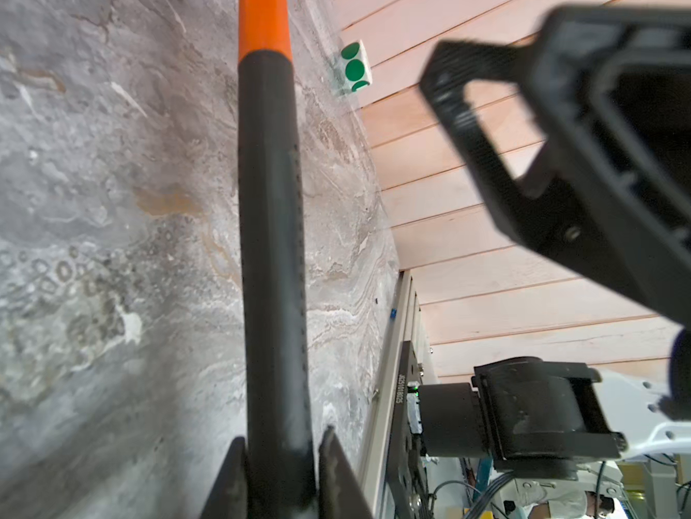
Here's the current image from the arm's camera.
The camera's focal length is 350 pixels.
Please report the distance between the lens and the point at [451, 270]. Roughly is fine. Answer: roughly 64 cm
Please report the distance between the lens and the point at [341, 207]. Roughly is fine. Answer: roughly 30 cm
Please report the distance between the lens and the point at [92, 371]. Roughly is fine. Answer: roughly 7 cm
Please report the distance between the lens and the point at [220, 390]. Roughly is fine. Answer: roughly 11 cm
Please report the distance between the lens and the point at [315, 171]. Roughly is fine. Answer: roughly 25 cm
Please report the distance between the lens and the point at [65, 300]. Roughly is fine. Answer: roughly 7 cm
